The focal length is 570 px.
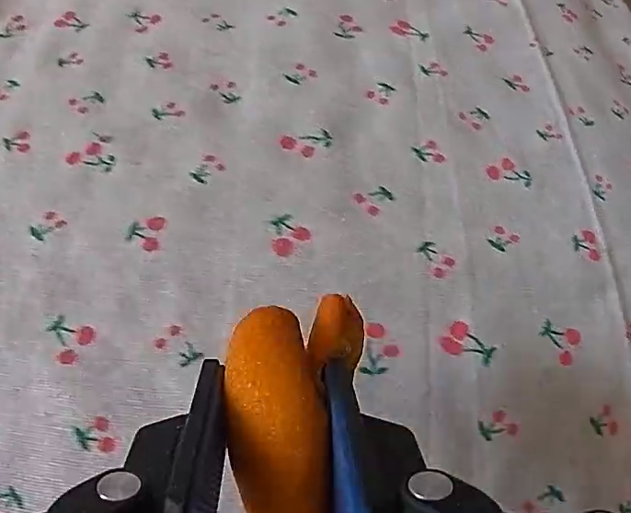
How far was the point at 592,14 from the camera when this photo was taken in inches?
11.72

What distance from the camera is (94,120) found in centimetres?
20.3

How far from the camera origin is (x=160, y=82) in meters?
0.22

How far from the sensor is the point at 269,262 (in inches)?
7.13

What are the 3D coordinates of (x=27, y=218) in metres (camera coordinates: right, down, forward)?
(-0.099, -0.013, 0.178)

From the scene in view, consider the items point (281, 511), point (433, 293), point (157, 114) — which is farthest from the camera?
point (157, 114)

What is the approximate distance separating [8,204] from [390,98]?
0.505ft

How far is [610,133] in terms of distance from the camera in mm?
235

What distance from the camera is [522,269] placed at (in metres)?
0.19

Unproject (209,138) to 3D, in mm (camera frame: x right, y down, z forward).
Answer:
(-39, -44, 204)

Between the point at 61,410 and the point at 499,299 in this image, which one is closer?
the point at 61,410

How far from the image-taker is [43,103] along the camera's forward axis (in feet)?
0.67

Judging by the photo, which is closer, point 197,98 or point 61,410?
point 61,410

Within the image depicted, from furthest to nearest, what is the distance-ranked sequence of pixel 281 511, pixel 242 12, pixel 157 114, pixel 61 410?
pixel 242 12, pixel 157 114, pixel 61 410, pixel 281 511

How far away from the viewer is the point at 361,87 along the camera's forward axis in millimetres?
226

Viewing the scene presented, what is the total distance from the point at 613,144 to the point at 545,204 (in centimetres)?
6.2

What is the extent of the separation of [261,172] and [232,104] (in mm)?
36

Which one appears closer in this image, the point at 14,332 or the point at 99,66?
the point at 14,332

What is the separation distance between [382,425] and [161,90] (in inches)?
6.62

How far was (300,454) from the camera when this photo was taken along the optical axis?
0.09m

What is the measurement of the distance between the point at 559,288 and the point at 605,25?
20.6cm

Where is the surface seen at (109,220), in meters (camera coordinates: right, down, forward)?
(-0.069, -0.012, 0.182)

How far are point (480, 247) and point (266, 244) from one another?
0.245ft
